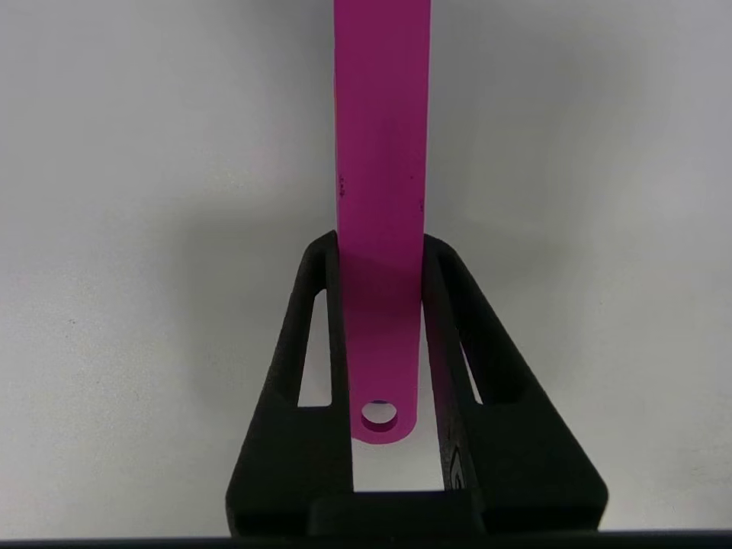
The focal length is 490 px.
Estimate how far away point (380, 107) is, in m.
0.100
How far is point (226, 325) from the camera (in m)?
0.137
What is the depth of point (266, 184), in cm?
13.3
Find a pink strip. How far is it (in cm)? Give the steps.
Location: (380, 152)
Edge pixels: (338, 222), (423, 222)
Size in the image = 423 - 338 = 85 px
Real size ≈ 1.9 cm
Depth = focal length * real size / size in the image = 490 * 1.9 / 85 = 11.0 cm
